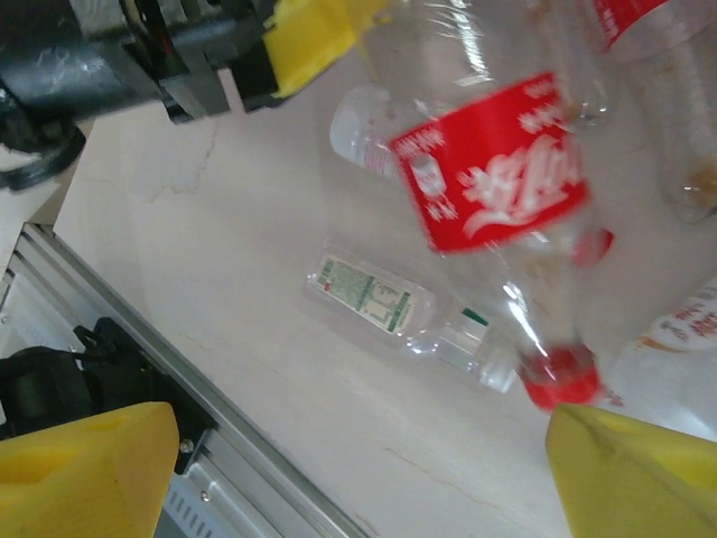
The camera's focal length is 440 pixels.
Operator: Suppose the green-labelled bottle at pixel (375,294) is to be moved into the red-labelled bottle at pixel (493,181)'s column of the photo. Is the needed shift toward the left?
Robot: no
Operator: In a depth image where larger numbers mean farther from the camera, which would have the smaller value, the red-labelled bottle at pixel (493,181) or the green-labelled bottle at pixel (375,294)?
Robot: the red-labelled bottle
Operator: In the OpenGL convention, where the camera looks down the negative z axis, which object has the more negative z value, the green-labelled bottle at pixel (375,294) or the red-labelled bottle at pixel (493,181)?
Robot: the green-labelled bottle
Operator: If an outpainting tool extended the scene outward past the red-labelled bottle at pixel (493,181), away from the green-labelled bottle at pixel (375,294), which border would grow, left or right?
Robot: right
